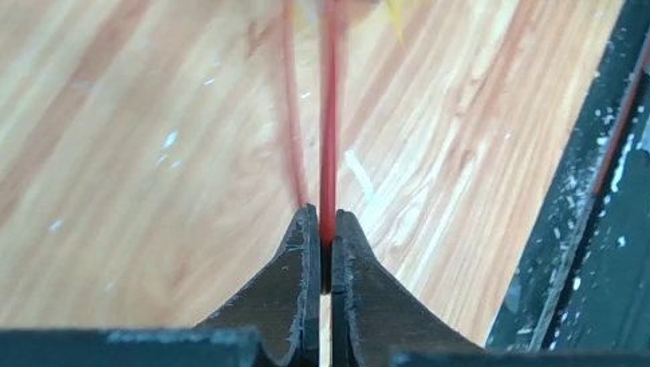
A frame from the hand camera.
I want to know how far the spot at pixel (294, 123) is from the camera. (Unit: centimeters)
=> Approx. 33cm
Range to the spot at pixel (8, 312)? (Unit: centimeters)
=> Approx. 28cm
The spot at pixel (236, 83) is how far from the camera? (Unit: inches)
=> Approx. 13in
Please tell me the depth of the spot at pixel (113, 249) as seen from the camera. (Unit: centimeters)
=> Approx. 29cm
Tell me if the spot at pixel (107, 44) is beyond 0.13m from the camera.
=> Yes
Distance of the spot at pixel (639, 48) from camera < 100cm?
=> Yes
